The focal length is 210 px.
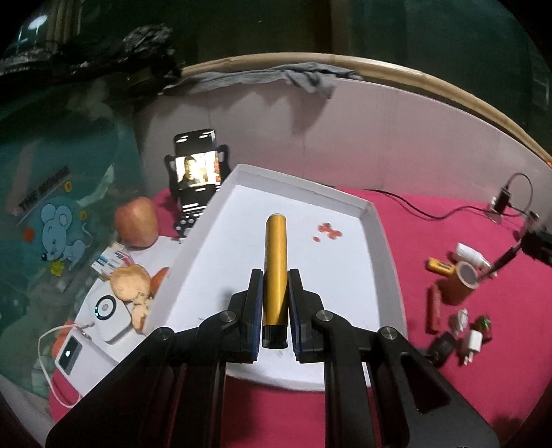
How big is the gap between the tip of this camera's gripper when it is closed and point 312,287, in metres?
0.135

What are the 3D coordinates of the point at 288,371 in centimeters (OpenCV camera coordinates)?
(1.5, 14.1, 17.1)

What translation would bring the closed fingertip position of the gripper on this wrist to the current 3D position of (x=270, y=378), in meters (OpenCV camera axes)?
(-0.003, 0.107, 0.031)

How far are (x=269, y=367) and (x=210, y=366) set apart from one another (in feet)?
0.505

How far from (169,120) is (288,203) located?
0.326 metres

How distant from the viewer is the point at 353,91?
33.6cm

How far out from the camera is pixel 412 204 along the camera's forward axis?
0.425 metres

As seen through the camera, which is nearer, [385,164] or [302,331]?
[302,331]

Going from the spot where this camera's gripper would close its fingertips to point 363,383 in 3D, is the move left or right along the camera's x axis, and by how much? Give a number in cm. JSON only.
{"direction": "right", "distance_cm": 2.5}

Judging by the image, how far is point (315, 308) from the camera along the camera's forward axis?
0.083 m

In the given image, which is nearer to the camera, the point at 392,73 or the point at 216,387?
the point at 216,387

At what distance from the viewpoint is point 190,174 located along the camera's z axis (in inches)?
12.91

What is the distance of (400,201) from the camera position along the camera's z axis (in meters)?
0.434

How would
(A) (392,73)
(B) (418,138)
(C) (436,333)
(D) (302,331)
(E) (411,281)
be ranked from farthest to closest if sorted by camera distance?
(B) (418,138) > (A) (392,73) > (E) (411,281) > (C) (436,333) > (D) (302,331)

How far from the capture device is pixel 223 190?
309 millimetres

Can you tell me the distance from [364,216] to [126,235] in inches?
16.57

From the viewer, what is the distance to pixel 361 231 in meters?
0.351

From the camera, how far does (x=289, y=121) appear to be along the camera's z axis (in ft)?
1.279

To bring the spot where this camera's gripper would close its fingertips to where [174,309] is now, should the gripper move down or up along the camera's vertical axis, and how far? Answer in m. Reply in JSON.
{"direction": "down", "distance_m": 0.052}

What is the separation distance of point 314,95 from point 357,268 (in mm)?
323

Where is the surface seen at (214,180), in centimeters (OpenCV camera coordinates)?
(-9.7, -7.5, 33.7)

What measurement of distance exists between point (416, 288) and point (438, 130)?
0.370 m

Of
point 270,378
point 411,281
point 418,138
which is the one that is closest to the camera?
point 270,378

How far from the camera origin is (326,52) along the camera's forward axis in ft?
1.235

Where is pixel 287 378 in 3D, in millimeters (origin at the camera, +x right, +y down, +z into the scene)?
(14, 146, 166)

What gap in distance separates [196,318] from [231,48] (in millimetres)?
641

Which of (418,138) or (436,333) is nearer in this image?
(436,333)
